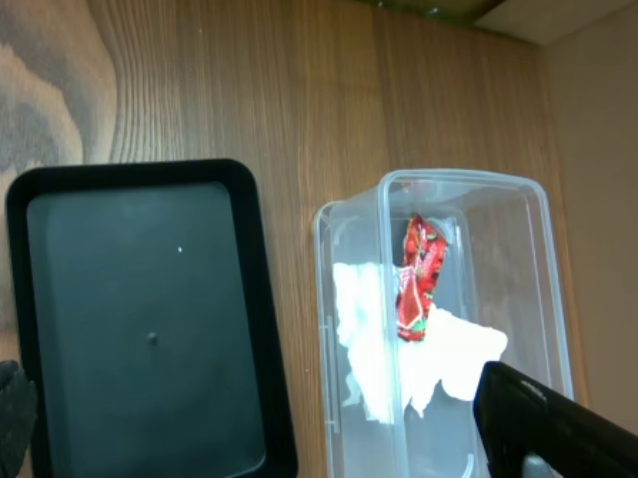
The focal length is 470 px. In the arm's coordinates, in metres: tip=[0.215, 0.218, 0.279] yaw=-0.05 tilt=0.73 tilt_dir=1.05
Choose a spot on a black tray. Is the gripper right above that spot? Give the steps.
Black tray: at (147, 321)
Where the gripper would land: (111, 326)
Error right in the image ≈ 0.029 m
Error up in the image ≈ 0.003 m
Image right, in the arm's axes = (cos(yaw), sin(yaw)) = (cos(-0.05), sin(-0.05)) = (0.999, -0.050)
Image up, in the arm's axes = (-sin(yaw), cos(yaw)) = (0.050, 0.999)
Move = error right × image right + error up × image up = 0.029 × (0.999, -0.050) + 0.003 × (0.050, 0.999) = (0.029, 0.002) m
Target = tip + move = (0.215, 0.218) + (0.029, 0.002) = (0.244, 0.220) m
Distance to move = √(0.029² + 0.002²) = 0.029 m
Lined up (within 0.02 m)? 0.029 ≥ 0.02, so no
